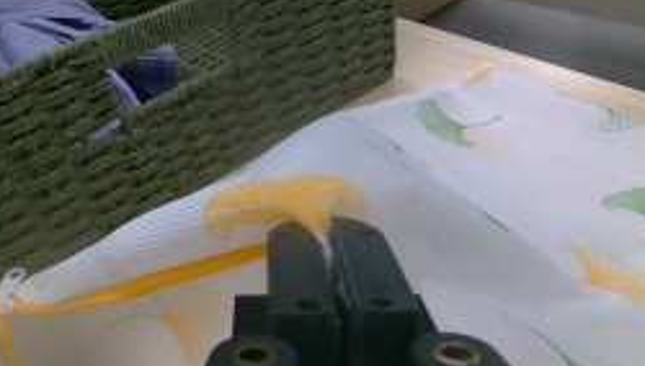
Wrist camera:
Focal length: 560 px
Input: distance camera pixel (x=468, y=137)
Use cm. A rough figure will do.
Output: 39
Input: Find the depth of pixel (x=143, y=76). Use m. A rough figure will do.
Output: 0.40
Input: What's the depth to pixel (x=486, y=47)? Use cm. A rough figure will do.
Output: 48
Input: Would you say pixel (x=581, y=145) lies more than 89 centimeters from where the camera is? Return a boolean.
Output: False
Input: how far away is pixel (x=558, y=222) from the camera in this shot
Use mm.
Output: 317
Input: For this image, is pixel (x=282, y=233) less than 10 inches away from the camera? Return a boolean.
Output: True
